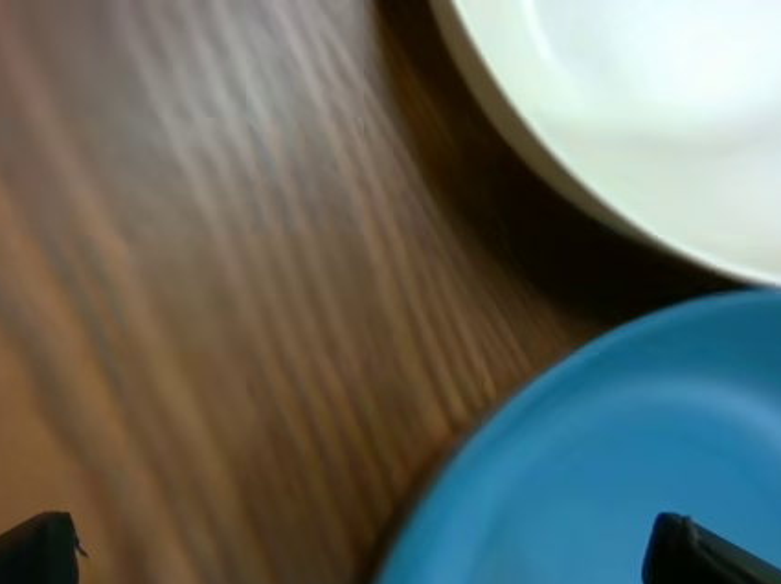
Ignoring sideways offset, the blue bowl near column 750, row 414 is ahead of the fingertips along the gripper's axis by 3.1 in.
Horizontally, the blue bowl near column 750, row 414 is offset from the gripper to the right.
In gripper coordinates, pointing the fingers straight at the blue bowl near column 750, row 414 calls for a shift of 4.6 in to the right and 1.1 in down.
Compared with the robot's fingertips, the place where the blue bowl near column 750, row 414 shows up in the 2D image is higher.
